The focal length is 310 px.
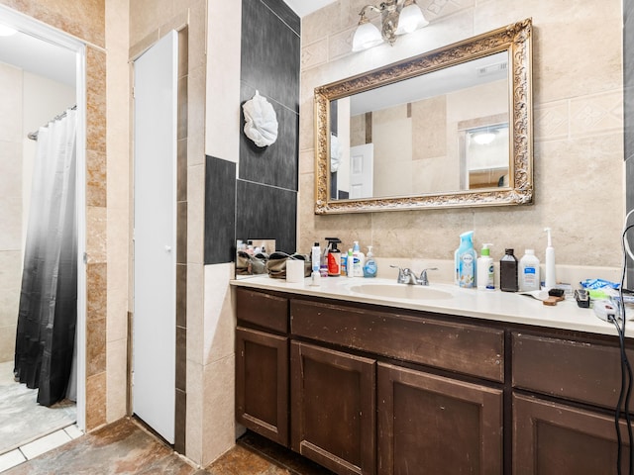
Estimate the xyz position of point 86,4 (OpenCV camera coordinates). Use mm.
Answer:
(-1241, -1257, 1646)

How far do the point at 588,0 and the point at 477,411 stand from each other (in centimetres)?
161

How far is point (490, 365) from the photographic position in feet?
2.94

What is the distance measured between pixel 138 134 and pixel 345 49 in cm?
131

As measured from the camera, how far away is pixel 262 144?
1649 mm

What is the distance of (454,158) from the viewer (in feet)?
4.88

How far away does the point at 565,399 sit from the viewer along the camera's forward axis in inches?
31.7

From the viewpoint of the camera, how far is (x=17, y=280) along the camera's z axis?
7.98ft

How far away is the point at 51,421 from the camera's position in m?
1.70

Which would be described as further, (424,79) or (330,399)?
(424,79)

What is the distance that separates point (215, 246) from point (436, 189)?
1.12 meters

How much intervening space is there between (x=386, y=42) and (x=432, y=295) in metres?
1.37

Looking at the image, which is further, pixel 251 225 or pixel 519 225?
pixel 251 225

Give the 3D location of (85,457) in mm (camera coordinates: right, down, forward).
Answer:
(-1097, 1046, 1449)

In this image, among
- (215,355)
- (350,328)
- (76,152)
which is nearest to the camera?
(350,328)

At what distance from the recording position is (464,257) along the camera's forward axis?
1.38 meters

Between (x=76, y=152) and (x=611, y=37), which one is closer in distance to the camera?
(x=611, y=37)

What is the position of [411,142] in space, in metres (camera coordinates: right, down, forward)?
(0.50, -0.50, 1.60)

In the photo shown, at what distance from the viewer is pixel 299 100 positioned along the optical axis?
1.99 meters

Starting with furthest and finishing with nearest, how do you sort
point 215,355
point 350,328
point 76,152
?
point 76,152 → point 215,355 → point 350,328

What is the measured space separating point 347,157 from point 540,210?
1.00 metres

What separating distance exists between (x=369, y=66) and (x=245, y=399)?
6.24 feet

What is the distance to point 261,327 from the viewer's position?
1.43m
